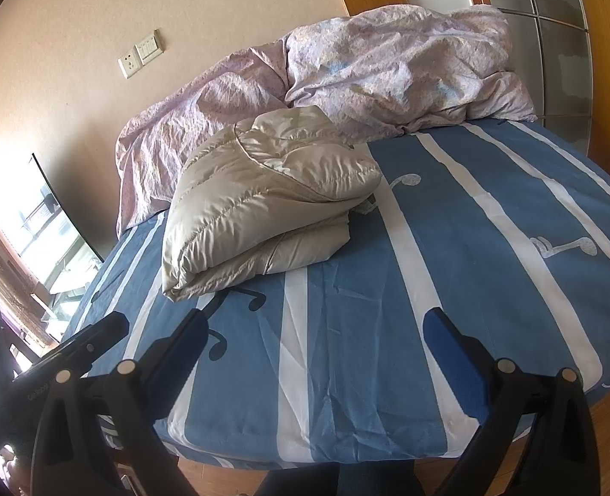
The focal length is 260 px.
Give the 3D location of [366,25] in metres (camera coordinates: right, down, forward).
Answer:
(0.121, -0.459, 0.384)

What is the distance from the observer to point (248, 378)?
0.227 meters

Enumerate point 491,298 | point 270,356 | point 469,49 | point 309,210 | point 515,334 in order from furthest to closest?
point 469,49
point 309,210
point 270,356
point 491,298
point 515,334

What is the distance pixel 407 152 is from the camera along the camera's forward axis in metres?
0.430

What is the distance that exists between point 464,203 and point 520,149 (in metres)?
0.224

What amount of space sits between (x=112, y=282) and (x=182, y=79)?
0.578m

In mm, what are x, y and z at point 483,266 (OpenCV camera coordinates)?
(178, 20, 219)

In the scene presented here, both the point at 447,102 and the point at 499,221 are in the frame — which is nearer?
the point at 499,221

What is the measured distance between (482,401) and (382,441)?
13.5 centimetres

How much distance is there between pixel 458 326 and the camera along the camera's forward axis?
190 mm

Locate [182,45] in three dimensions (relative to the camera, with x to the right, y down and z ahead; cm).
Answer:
(-35.5, -56.2, 51.3)

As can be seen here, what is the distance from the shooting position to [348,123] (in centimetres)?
48.2

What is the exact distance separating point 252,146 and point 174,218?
5.89 inches

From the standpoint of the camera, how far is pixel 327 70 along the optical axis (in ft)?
1.528

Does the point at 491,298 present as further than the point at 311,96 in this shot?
No

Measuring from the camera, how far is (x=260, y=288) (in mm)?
312

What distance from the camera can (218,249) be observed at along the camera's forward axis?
275 mm

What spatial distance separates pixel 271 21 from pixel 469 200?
2.051ft

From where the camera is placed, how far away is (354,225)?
335 millimetres

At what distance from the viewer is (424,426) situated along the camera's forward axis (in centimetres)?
14.5

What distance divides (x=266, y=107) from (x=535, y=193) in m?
0.551

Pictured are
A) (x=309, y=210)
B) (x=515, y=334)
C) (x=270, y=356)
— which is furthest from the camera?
(x=309, y=210)
